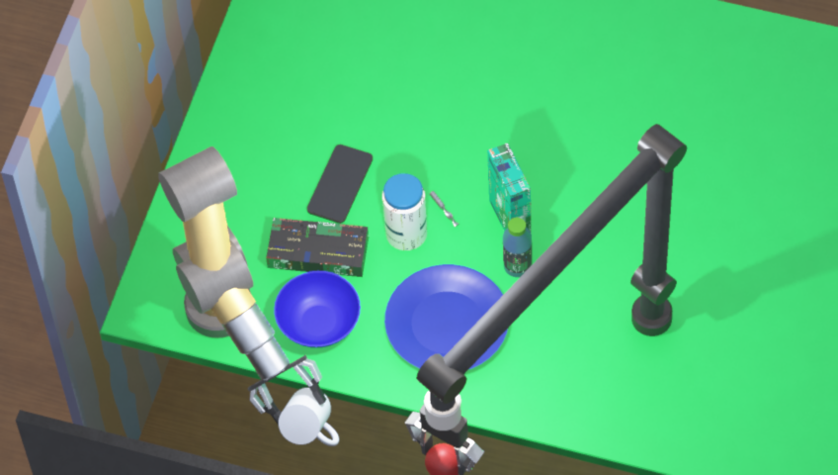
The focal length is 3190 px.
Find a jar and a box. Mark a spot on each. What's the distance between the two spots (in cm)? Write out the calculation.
Jar: at (404, 212), depth ~ 540.2 cm
Box: at (317, 246), depth ~ 548.4 cm
Offset in the image plane ~ 16.1 cm
Depth offset = 548.4 - 540.2 = 8.2 cm
Straight-line distance = sqrt(offset in the image plane**2 + depth offset**2) = sqrt(16.1**2 + 8.2**2) = 18.1 cm
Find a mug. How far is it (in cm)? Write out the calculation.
Location: (306, 420)
Edge pixels: (308, 442), (311, 390)
Size in the image = sqrt((311 - 308)**2 + (442 - 390)**2) = 52 px
Actual size ~ 9.0 cm
Depth = focal length * actual size / size in the image = 3190 * 9.0 / 52 = 552.1 cm
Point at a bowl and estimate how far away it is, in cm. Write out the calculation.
Location: (317, 309)
Edge pixels: (274, 309), (360, 309)
Size in the image = 360 - 274 = 86 px
Actual size ~ 14.6 cm
Depth = focal length * actual size / size in the image = 3190 * 14.6 / 86 = 541.6 cm
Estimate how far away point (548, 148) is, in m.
5.610
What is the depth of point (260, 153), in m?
5.627
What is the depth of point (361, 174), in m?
5.588
